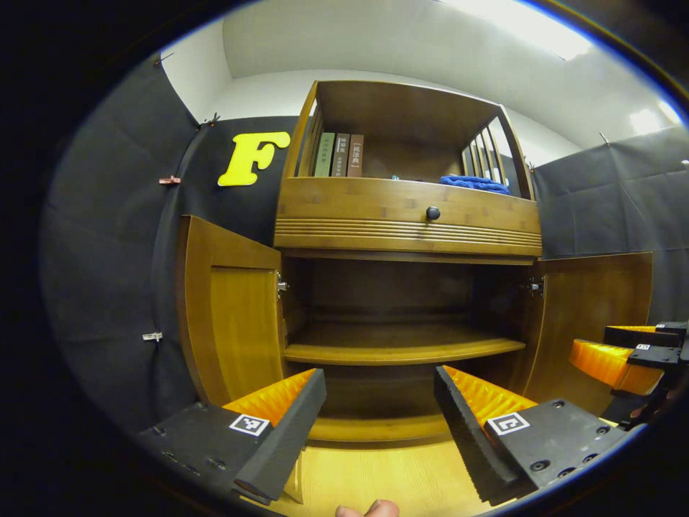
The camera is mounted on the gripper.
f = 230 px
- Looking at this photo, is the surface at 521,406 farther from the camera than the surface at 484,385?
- no
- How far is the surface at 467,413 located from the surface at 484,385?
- 0.028 m
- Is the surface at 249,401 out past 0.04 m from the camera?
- yes
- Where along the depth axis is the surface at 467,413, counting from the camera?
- 0.065 m
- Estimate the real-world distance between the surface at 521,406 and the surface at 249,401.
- 0.125 m
